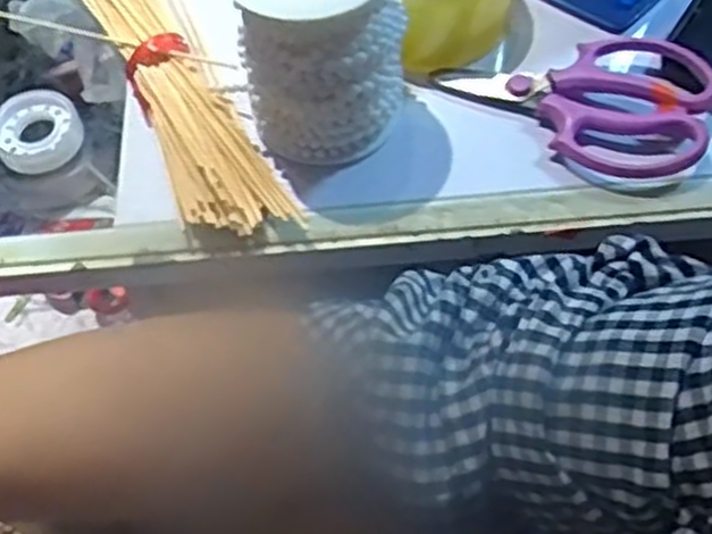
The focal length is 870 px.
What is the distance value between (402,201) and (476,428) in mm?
241

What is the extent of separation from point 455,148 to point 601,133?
83 mm

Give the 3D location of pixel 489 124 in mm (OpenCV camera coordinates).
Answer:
(79, -85, 516)

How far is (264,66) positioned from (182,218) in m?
0.09

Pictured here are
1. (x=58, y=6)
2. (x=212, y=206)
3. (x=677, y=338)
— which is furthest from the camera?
(x=58, y=6)

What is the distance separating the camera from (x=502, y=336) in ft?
0.91

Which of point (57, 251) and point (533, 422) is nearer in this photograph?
point (533, 422)

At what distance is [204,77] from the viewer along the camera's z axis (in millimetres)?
518

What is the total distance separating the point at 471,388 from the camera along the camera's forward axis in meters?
0.27

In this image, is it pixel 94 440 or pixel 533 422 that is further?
pixel 94 440

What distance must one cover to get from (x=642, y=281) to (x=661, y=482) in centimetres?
7.2

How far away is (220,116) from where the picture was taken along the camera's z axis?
19.82 inches

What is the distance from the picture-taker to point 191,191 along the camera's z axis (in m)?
0.47

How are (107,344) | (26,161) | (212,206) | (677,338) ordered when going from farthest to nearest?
(26,161) → (212,206) → (107,344) → (677,338)

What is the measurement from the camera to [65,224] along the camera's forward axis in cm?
68.0

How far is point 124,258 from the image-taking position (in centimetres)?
48.5

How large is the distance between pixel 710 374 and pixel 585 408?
37 millimetres

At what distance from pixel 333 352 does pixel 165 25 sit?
31.2 cm

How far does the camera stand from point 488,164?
50.4 centimetres

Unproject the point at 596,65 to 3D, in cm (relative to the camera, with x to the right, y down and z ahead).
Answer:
(14.1, -11.8, 51.0)

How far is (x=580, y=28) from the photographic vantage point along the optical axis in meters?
0.55

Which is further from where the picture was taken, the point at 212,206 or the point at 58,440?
the point at 212,206

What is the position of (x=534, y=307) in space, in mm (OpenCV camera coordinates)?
(57, 13, 279)
